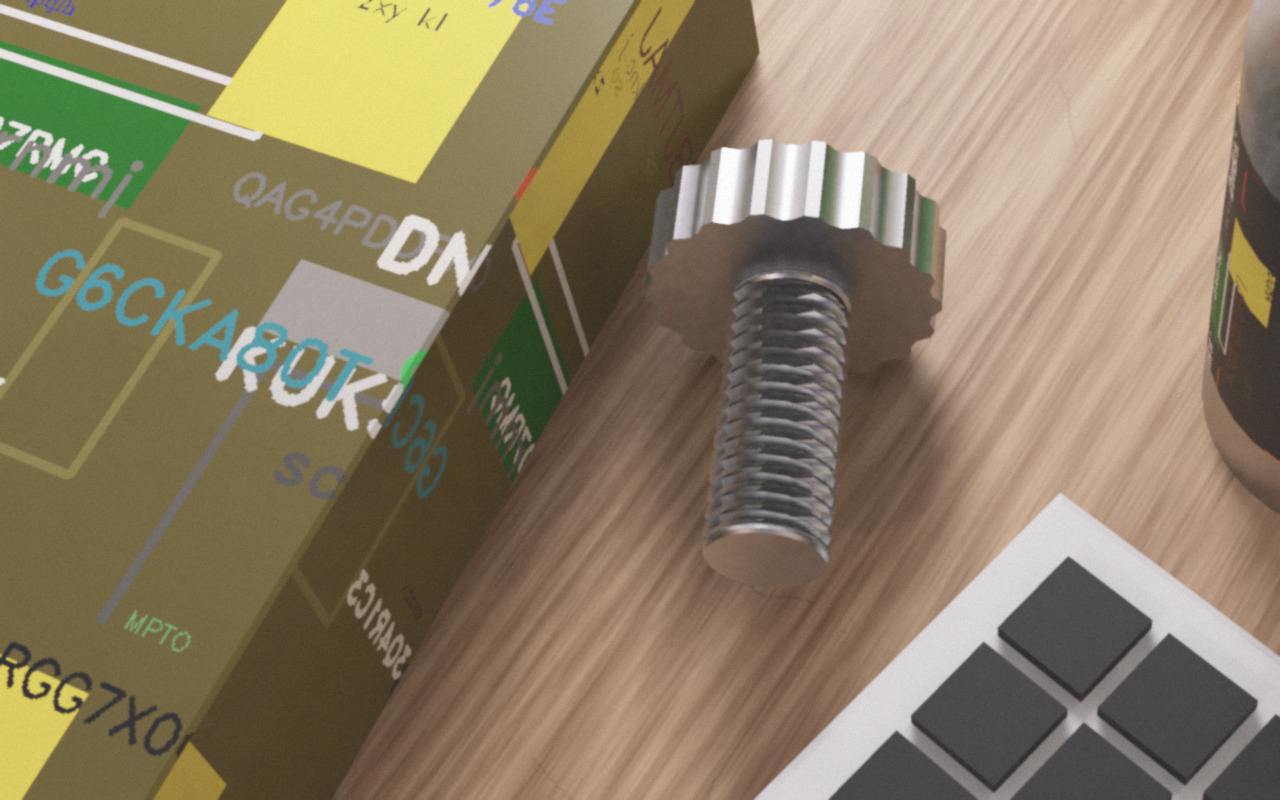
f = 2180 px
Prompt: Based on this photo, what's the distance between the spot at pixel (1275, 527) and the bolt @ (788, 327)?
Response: It comes to 84 millimeters.

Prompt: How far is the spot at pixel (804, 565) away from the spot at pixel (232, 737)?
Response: Roughly 88 millimeters in a straight line.

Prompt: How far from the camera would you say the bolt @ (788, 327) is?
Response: 338 millimeters or so.

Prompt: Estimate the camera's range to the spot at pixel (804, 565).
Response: Looks like 327 millimeters.

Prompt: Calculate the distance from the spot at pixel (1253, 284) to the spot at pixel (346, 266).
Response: About 134 millimeters apart.

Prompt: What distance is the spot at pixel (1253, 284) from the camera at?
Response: Approximately 307 millimeters.

